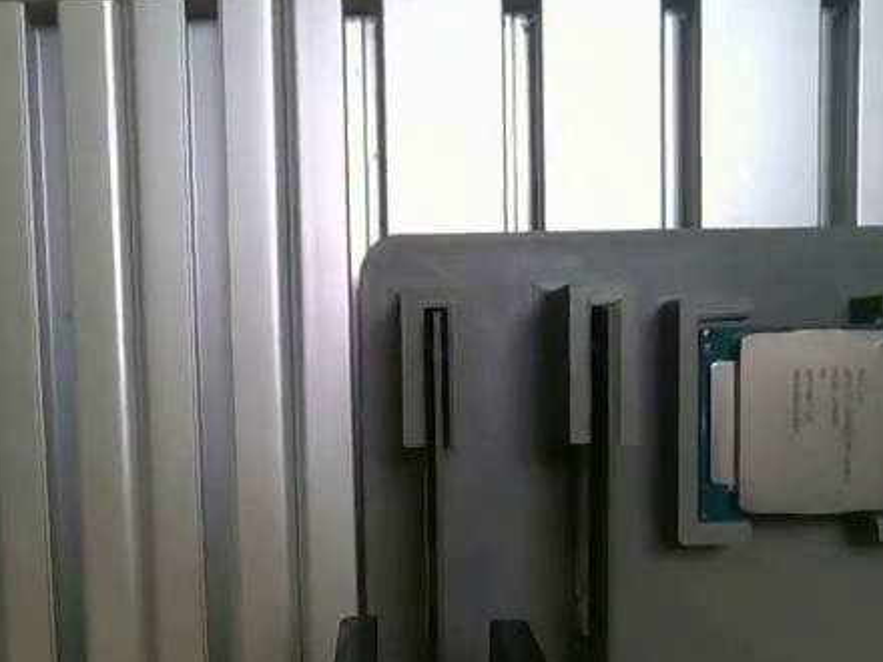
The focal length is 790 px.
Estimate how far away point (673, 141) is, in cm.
19.9
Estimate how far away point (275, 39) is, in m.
0.197
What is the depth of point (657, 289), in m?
0.191
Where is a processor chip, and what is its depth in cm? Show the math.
Position in the image: (817, 392)
Endpoints: (817, 329), (817, 514)
Size in pixels = 514 - 329 = 185 px
True size ≈ 4.2 cm
Distance = focal length × true size / size in pixels = 790 × 4.2 / 185 = 17.9 cm
